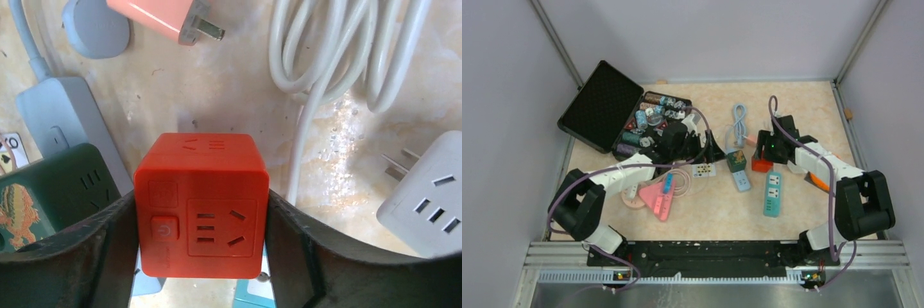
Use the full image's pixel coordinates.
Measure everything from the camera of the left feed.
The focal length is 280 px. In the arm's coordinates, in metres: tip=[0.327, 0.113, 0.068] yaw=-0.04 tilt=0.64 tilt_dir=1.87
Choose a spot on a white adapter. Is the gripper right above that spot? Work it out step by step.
White adapter: pixel (432, 193)
Going straight down, the gripper lands at: (203, 194)
Gap right in the picture ≈ 0.108 m
Gap up in the picture ≈ 0.010 m
Picture right, in the arm's axes = (cos(yaw), sin(yaw)) = (cos(-0.04), sin(-0.04)) = (0.999, -0.040)
Picture up, in the arm's axes = (-sin(yaw), cos(yaw)) = (0.040, 0.999)
Move = gap right × picture right + gap up × picture up = 0.108 × (0.999, -0.040) + 0.010 × (0.040, 0.999) = (0.108, 0.006) m
Goal = tip + move = (0.327, 0.113) + (0.108, 0.006) = (0.435, 0.119) m
Length of the move = √(0.108² + 0.006²) = 0.108 m
Lined up (within 0.02 m)? 0.108 ≥ 0.02, so no
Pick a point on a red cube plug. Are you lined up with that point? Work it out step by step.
Red cube plug: pixel (201, 212)
Going straight down, the gripper lands at: (203, 194)
Gap right in the picture ≈ 0.006 m
Gap up in the picture ≈ 0.004 m
Picture right, in the arm's axes = (cos(yaw), sin(yaw)) = (cos(-0.04), sin(-0.04)) = (0.999, -0.040)
Picture up, in the arm's axes = (-sin(yaw), cos(yaw)) = (0.040, 0.999)
Move = gap right × picture right + gap up × picture up = 0.006 × (0.999, -0.040) + 0.004 × (0.040, 0.999) = (0.006, 0.004) m
Goal = tip + move = (0.327, 0.113) + (0.006, 0.004) = (0.333, 0.117) m
Length of the move = √(0.006² + 0.004²) = 0.007 m
Lined up (within 0.02 m)? 0.007 < 0.02, so yes
